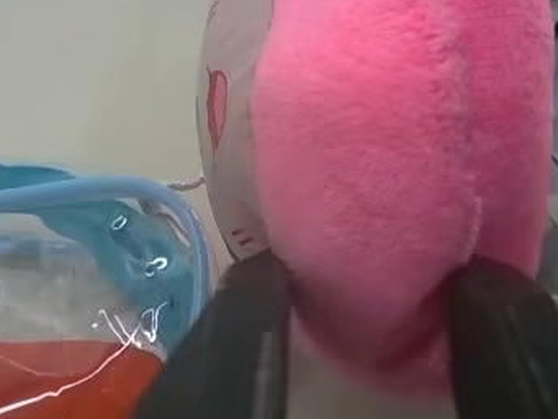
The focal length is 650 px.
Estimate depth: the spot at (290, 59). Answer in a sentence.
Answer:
The spot at (290, 59) sits about 0.082 m away.
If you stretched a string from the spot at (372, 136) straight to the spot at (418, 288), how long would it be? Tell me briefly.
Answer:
About 0.020 m apart.
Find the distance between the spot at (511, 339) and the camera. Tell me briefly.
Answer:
About 0.067 m.
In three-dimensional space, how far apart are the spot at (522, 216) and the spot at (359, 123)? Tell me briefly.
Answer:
Roughly 0.024 m in a straight line.
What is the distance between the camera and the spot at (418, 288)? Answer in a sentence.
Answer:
That's 0.081 m.
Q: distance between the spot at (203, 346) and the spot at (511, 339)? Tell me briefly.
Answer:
About 0.033 m, straight-line.
